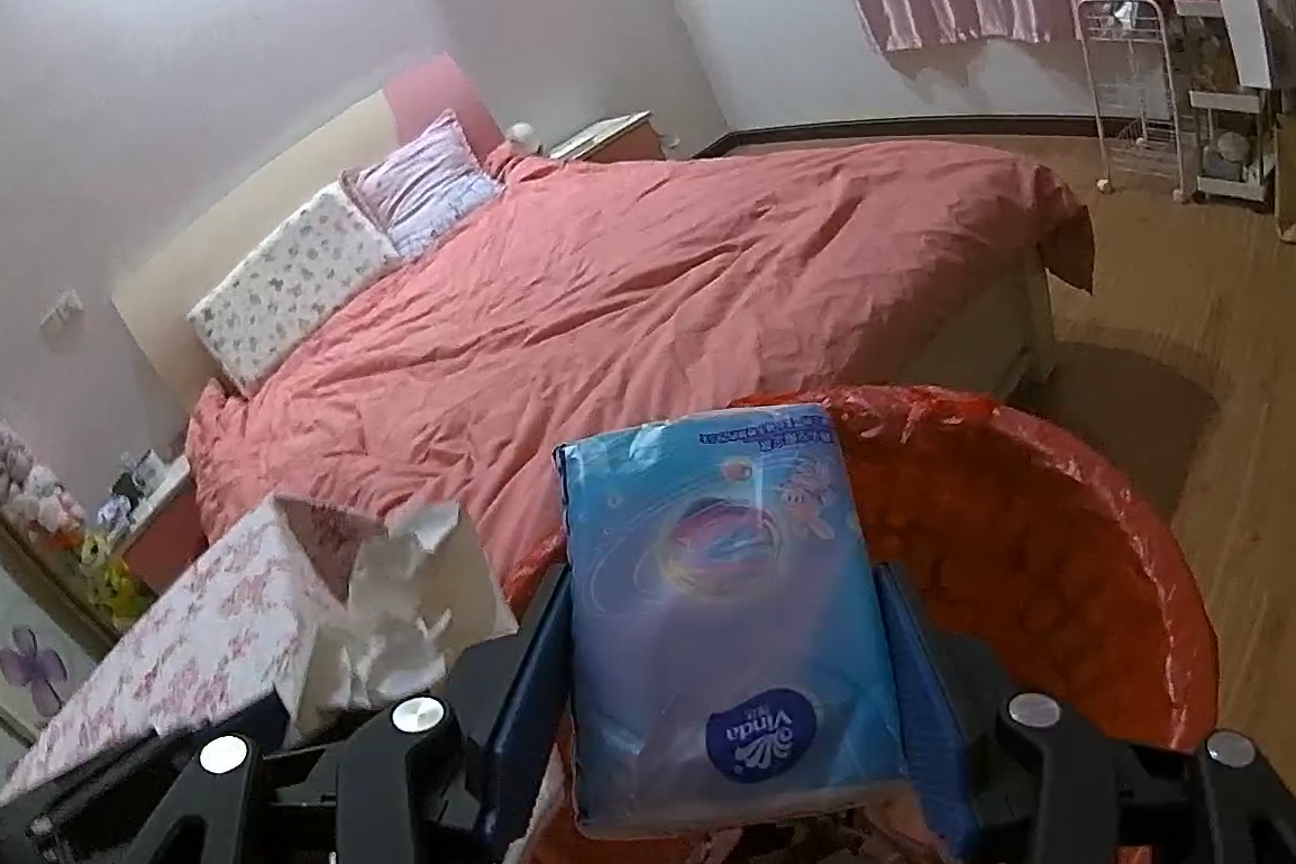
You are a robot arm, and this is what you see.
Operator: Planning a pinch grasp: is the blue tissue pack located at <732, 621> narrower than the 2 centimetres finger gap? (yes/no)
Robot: No.
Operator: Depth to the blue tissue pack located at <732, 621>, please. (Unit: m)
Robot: 0.102
